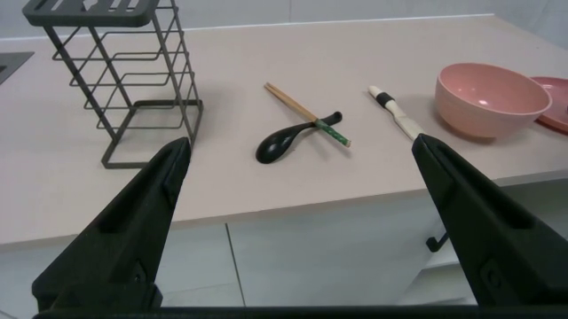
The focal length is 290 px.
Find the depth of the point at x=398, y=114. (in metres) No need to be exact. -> 0.47
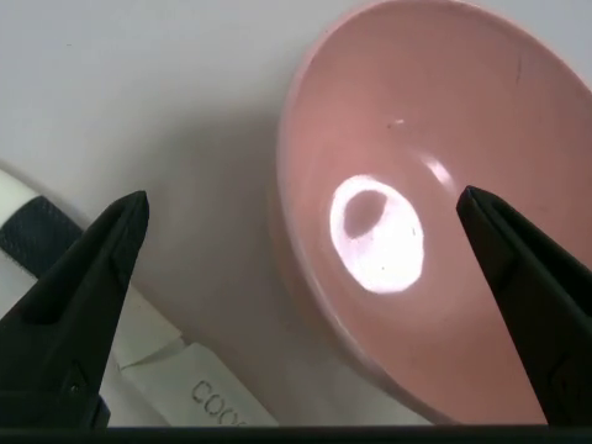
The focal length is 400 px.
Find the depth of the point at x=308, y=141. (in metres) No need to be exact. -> 0.17
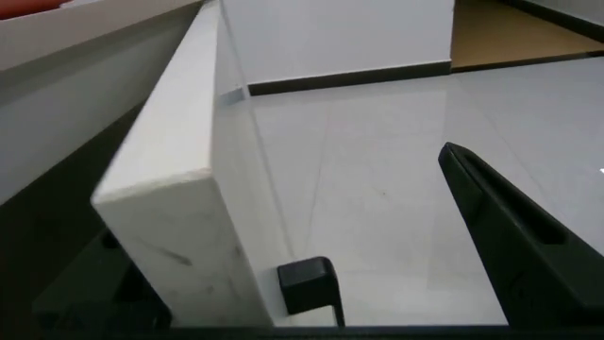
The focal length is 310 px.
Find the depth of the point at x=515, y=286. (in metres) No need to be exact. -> 0.08
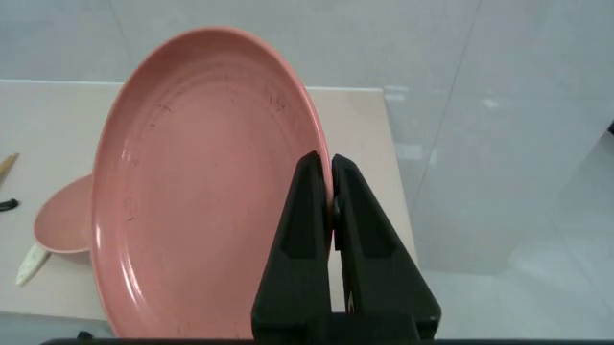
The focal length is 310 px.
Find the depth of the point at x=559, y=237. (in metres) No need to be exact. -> 1.30
